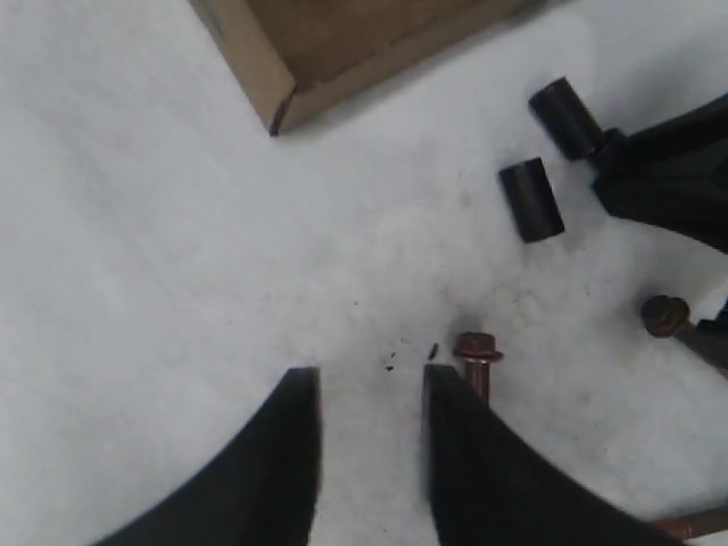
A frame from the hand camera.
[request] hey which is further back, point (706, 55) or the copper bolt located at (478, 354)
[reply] Point (706, 55) lies farther out.
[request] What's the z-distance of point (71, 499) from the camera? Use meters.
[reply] It's about 0.19 m away.
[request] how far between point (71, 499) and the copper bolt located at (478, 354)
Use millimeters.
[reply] My estimate is 153 mm.
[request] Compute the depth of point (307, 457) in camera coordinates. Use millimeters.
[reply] The camera is 97 mm from point (307, 457).
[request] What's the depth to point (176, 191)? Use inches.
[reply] It's about 8 in away.
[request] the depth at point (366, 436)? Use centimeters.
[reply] About 22 cm.
